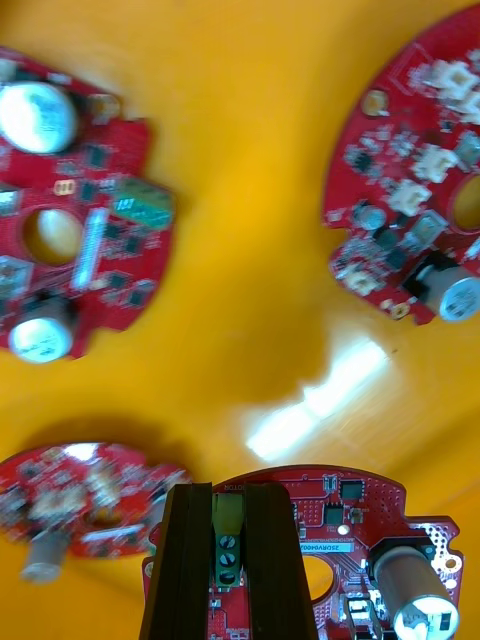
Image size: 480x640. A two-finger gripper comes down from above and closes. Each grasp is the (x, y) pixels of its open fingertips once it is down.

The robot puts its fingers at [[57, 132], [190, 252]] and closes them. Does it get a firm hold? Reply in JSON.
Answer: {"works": false, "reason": "blocked"}

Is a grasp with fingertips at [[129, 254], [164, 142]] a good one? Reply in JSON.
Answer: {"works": true}

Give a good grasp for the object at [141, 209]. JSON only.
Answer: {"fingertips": [[127, 249], [164, 149]]}

